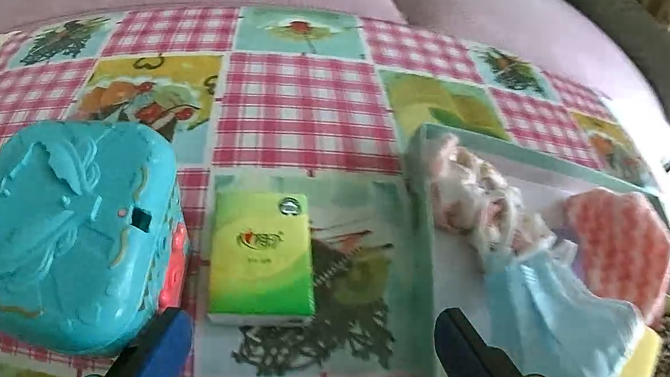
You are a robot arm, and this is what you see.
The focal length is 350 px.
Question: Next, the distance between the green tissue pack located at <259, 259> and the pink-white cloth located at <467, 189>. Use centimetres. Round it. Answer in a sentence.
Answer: Measured point to point, the green tissue pack located at <259, 259> and the pink-white cloth located at <467, 189> are 12cm apart.

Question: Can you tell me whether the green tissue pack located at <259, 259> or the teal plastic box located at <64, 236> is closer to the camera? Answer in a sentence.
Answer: Comparing the green tissue pack located at <259, 259> and the teal plastic box located at <64, 236>, the smaller distance from the camera belongs to the teal plastic box.

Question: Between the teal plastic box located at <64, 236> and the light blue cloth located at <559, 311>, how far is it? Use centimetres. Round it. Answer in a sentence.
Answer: Going straight from the light blue cloth located at <559, 311> to the teal plastic box located at <64, 236> covers 20cm.

